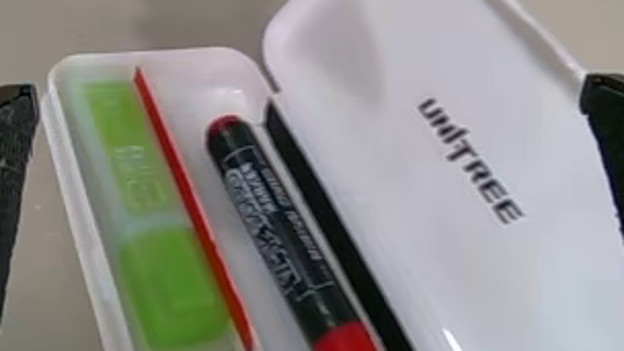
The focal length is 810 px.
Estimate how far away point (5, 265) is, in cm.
8.9
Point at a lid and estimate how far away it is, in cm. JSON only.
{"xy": [430, 99], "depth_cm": 27.6}
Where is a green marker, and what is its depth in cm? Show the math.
Pixel: (169, 290)
Edges: (106, 229), (180, 198)
Apparent size = sqrt((180 - 106)^2 + (229 - 198)^2) = 80 px
Actual size: about 2.6 cm
Distance from the camera = focal length * actual size / apparent size = 810 * 2.6 / 80 = 26.3 cm
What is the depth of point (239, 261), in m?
0.274
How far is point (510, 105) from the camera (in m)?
0.254
